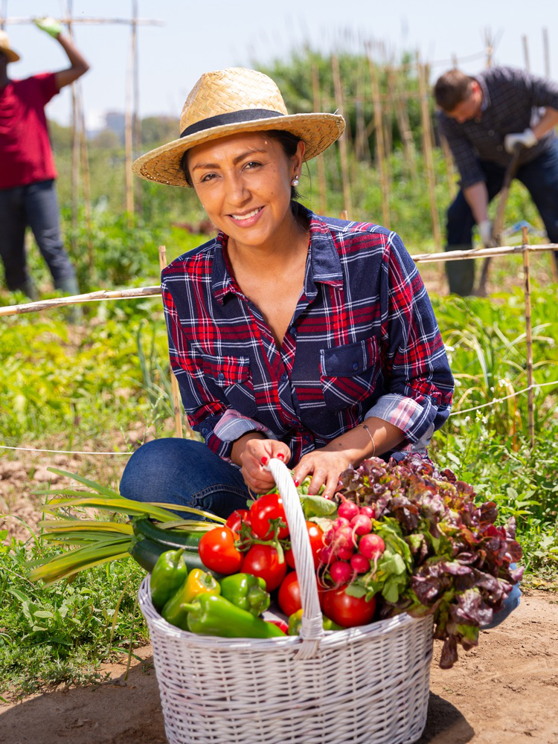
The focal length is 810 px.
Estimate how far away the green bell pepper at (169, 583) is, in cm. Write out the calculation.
Endpoints: (182, 550), (159, 610)
Physical span ≈ 14.4 cm
Span in the image = √((182 - 159)² + (610 - 550)²) = 64 px
Distance = focal length · physical span / span in the image = 810 · 14.4 / 64 = 182.2 cm
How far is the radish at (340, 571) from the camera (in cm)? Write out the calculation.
Endpoints: (339, 559), (339, 586)
Physical span ≈ 5.6 cm
Span in the image = 586 - 559 = 27 px
Distance = focal length · physical span / span in the image = 810 · 5.6 / 27 = 168.0 cm
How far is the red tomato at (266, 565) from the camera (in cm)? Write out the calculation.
Endpoints: (247, 551), (283, 579)
Physical span ≈ 9.7 cm
Span in the image = √((283 - 247)² + (579 - 551)²) = 46 px
Distance = focal length · physical span / span in the image = 810 · 9.7 / 46 = 170.8 cm
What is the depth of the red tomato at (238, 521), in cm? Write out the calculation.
Endpoints: (225, 524), (250, 523)
Physical span ≈ 5.7 cm
Span in the image = √((250 - 225)² + (524 - 523)²) = 25 px
Distance = focal length · physical span / span in the image = 810 · 5.7 / 25 = 184.7 cm
